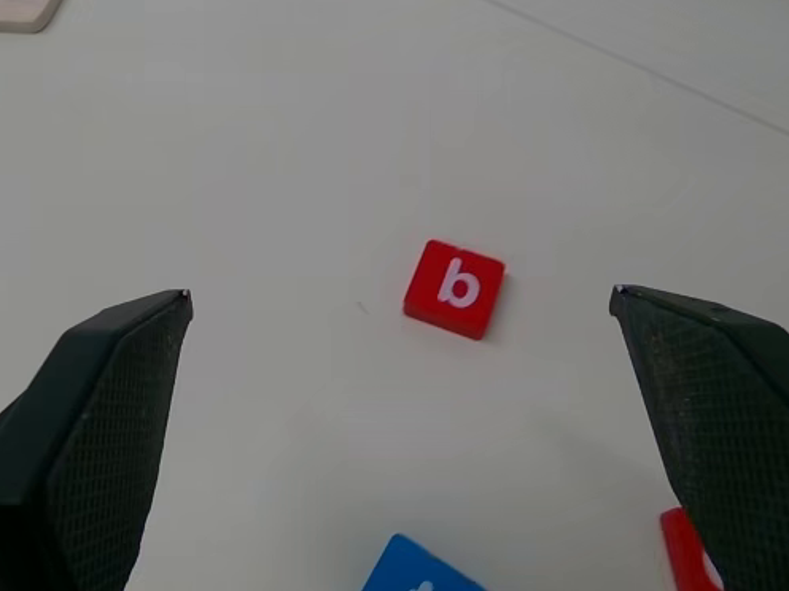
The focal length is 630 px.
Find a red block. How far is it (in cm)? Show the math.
Pixel: (455, 281)
Edges: (413, 275), (495, 302)
Span in the image = √((495 − 413)² + (302 − 275)²) = 86 px
Actual span ≈ 2.9 cm
Distance = focal length × actual span ÷ span in the image = 630 × 2.9 ÷ 86 = 21.2 cm
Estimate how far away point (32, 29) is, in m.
0.308
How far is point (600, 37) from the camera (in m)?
0.306
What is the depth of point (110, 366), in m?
0.071
